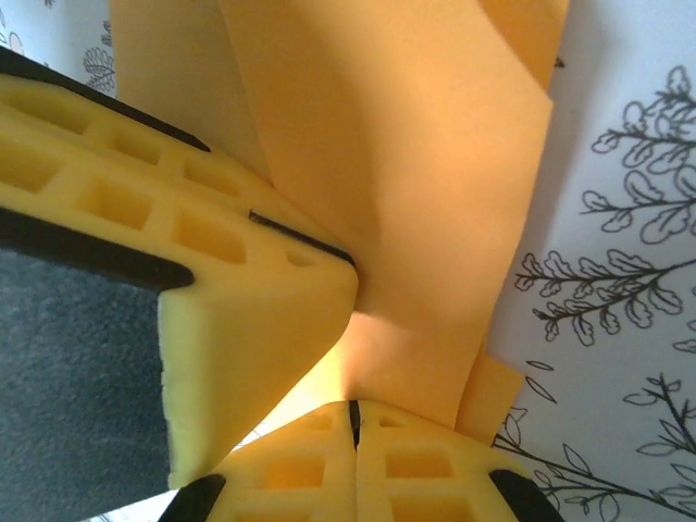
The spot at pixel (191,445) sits 5 centimetres from the camera.
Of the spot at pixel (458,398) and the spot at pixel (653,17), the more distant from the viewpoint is the spot at pixel (458,398).
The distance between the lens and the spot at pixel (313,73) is 7 centimetres.
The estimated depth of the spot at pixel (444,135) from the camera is 6 centimetres.
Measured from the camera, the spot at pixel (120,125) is 7 centimetres away.
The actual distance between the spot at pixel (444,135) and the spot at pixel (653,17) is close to 3 centimetres.
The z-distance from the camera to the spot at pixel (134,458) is 5 centimetres.
